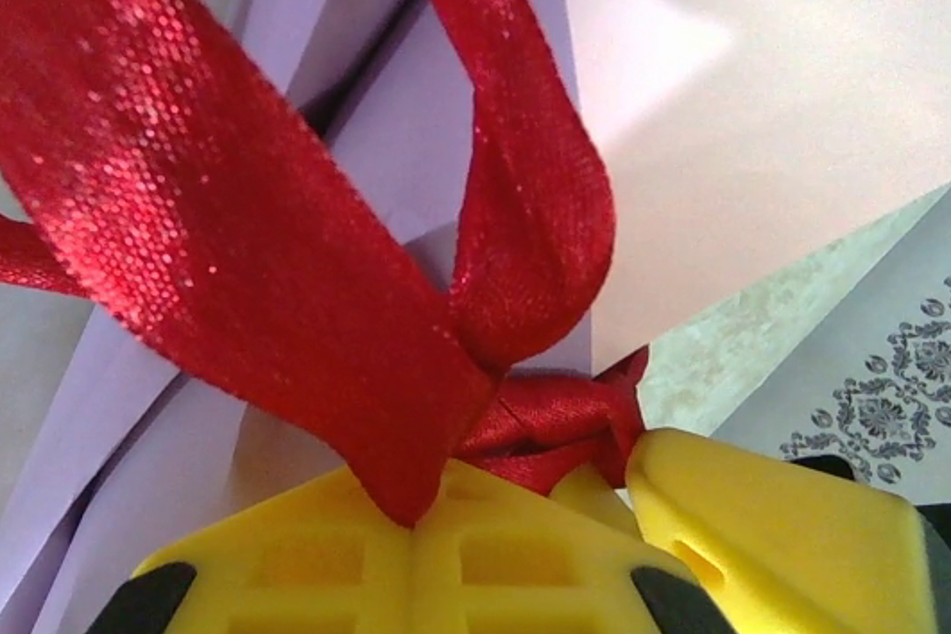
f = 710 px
Is the tool tip left of the big ribbon at (187,205)? Return a boolean.
false
So how far away from us is the big ribbon at (187,205) in this picture? Answer in a sentence.
It's roughly 0.054 m from the lens.
